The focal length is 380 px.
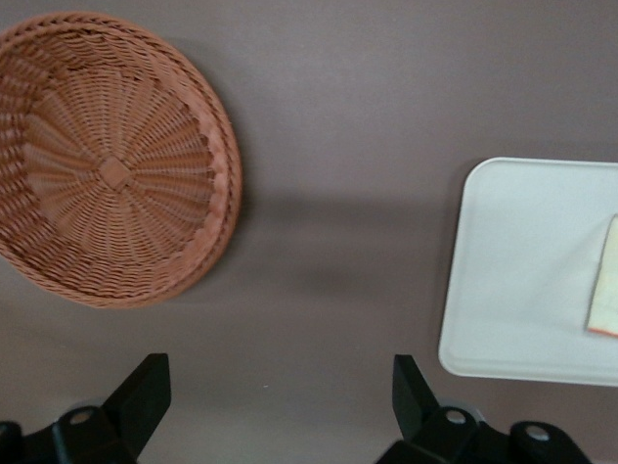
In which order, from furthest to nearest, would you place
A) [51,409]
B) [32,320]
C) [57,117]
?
1. [51,409]
2. [32,320]
3. [57,117]

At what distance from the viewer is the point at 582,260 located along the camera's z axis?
426 mm

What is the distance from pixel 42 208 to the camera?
0.439 meters

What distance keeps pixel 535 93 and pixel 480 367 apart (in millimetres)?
322

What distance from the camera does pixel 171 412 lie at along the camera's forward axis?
0.520 metres

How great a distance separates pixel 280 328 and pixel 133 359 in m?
0.206

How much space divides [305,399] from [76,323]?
31.7 cm

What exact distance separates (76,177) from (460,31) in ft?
1.420

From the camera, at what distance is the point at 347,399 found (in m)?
0.496

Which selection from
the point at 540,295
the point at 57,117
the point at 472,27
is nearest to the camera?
the point at 472,27

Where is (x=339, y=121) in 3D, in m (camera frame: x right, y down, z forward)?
(0.033, -0.117, 0.406)

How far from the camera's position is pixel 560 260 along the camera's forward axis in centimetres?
42.7

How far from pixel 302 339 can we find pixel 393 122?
0.279m

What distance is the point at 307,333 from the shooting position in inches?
18.68

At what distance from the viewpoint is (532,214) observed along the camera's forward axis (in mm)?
416

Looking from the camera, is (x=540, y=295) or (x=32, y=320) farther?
(x=32, y=320)

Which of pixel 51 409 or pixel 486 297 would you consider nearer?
pixel 486 297

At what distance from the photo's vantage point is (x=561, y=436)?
0.094m

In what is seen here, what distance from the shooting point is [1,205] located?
414 millimetres

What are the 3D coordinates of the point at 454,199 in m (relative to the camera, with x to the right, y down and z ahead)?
(0.161, -0.036, 0.419)

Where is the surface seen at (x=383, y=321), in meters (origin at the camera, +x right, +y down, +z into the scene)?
(0.092, 0.110, 0.463)

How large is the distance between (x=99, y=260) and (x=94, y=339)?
0.121 meters

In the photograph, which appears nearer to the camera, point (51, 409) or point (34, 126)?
point (34, 126)
